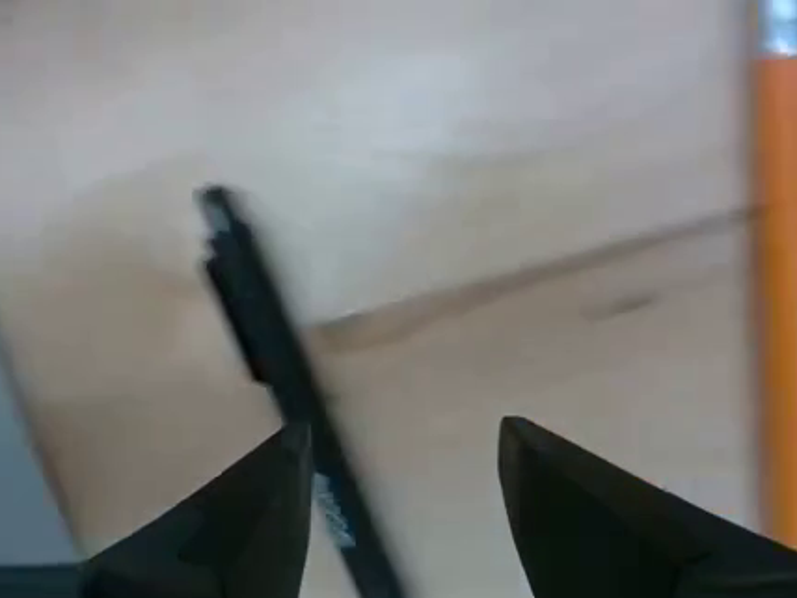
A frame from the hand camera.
the pencil at <784, 280> L/R of the gripper ... Right
the pencil at <784, 280> approach-axis distance ahead of gripper ... 1.1 centimetres
gripper-frame vertical shift to the pencil at <784, 280> ... Up: 2.8 centimetres
